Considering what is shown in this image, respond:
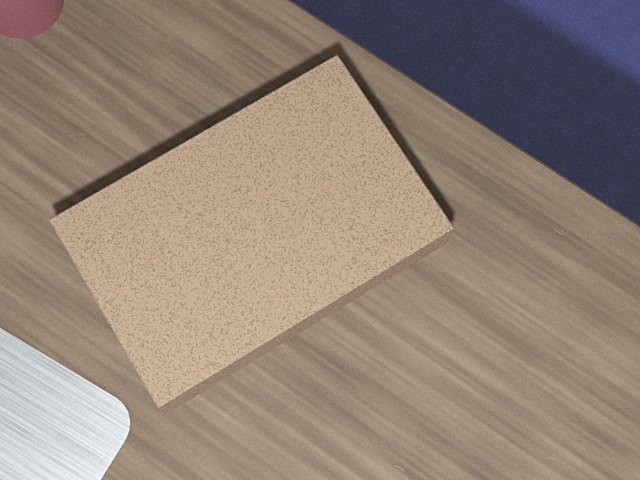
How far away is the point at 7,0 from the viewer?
0.58 m

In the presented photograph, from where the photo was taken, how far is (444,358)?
590 millimetres

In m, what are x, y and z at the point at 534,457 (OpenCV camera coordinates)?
(0.109, 0.111, 0.577)

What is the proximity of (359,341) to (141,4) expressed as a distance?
0.23 meters

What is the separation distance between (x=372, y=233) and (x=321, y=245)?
2.7 cm

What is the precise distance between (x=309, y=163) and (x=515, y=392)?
0.16 m

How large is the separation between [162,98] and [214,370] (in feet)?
0.53

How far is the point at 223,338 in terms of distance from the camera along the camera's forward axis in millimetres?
563

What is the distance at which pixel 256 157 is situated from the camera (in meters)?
0.59

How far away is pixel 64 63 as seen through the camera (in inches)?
24.93

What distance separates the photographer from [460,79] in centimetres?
131.7

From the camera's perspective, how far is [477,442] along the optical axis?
579 millimetres

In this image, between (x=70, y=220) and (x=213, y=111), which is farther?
(x=213, y=111)

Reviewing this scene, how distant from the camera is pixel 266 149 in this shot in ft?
1.93

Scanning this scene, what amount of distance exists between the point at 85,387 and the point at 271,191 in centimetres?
14.0

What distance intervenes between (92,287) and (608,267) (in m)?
0.27

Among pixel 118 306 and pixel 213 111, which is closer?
pixel 118 306

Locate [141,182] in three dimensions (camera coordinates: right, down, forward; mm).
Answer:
(-92, -30, 584)

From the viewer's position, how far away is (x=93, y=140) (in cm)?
62.1

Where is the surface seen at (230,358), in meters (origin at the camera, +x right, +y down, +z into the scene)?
(-0.044, 0.058, 0.560)
